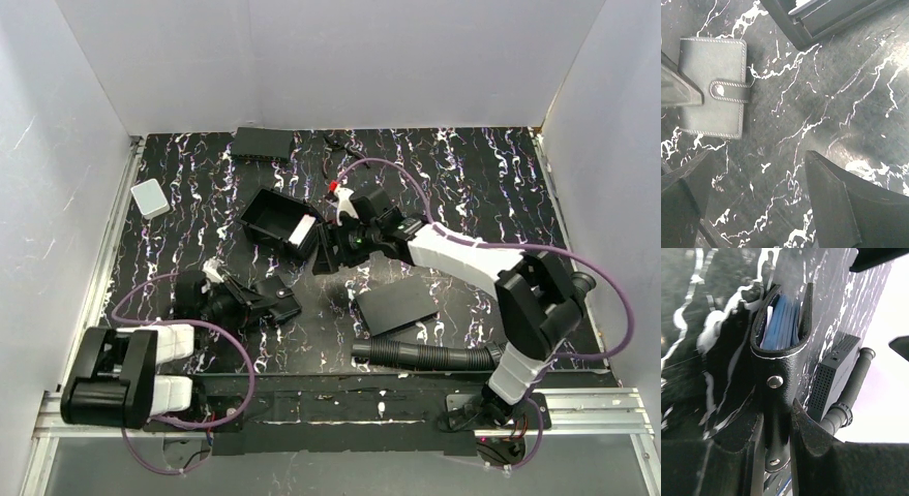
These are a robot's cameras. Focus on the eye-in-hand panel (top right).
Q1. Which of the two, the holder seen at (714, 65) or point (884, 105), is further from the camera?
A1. The holder seen at (714, 65).

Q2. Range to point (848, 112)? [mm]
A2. I'd estimate 213 mm.

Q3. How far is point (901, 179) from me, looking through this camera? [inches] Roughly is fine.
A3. It's roughly 8 in from the lens.

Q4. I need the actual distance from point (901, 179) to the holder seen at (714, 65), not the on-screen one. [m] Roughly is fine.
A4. I'd say 0.20 m.

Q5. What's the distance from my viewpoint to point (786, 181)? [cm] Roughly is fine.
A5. 25 cm from the camera.

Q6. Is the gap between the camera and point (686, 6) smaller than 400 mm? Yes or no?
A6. Yes

